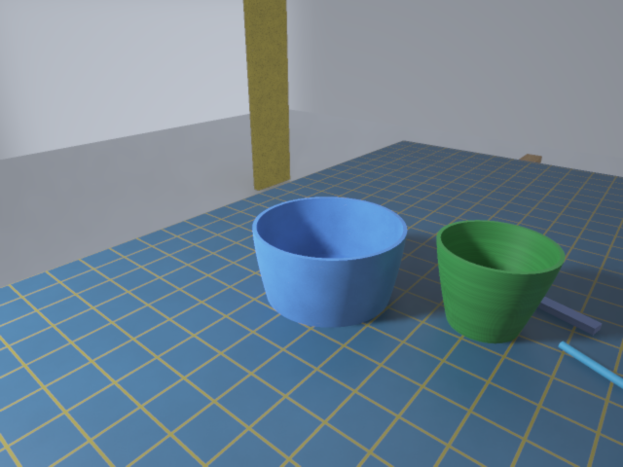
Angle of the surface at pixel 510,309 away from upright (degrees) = 13
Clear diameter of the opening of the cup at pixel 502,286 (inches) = 3.2
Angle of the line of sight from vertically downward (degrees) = 65
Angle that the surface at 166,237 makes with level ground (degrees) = 0
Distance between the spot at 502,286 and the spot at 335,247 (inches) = 7.0
